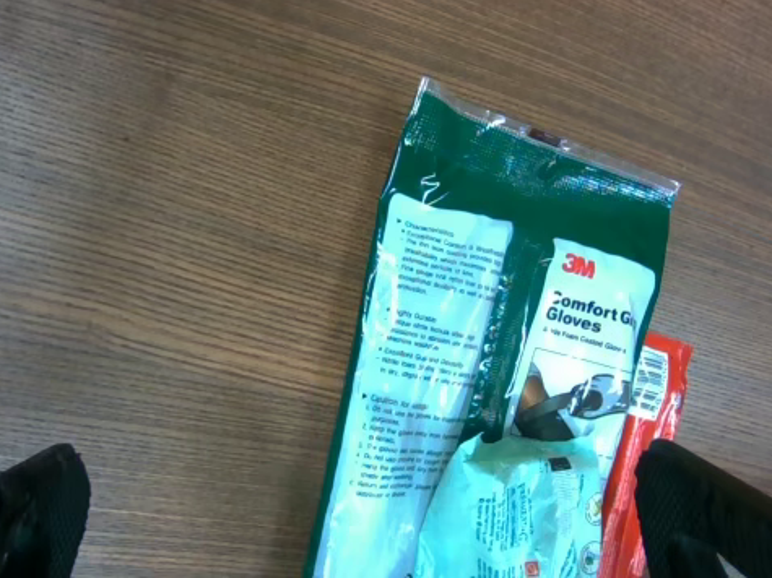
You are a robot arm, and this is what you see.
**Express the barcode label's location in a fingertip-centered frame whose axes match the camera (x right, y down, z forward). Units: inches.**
(5.2, 0.1, 5.6)

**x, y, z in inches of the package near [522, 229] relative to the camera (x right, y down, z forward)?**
(2.5, -0.9, 8.4)

